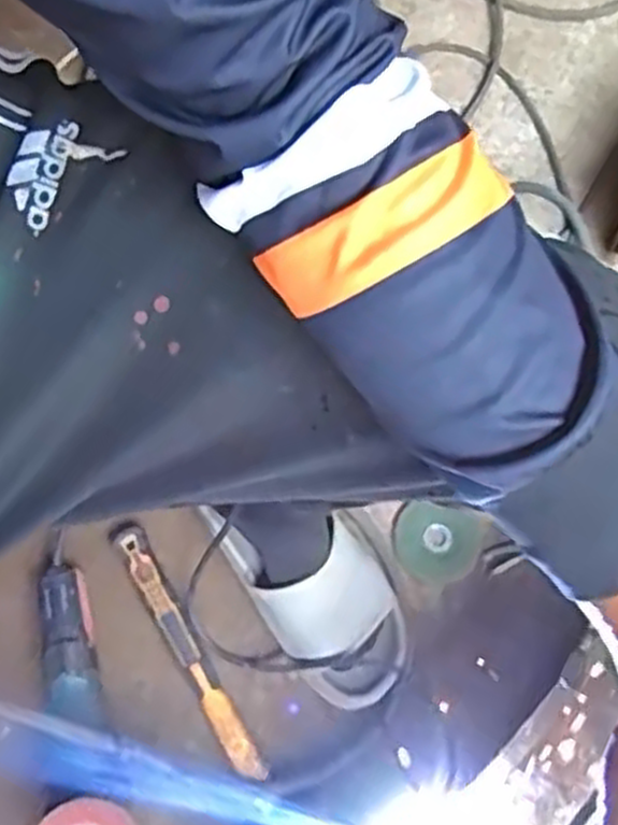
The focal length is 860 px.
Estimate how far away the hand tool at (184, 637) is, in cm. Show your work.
Edge pixels: (120, 523), (255, 780)
True span across the view ≈ 27.0 cm
Span in the image = sqrt((255 - 120)^2 + (780 - 523)^2) = 290 px
Distance = focal length * true span / span in the image = 860 * 27.0 / 290 = 80.1 cm
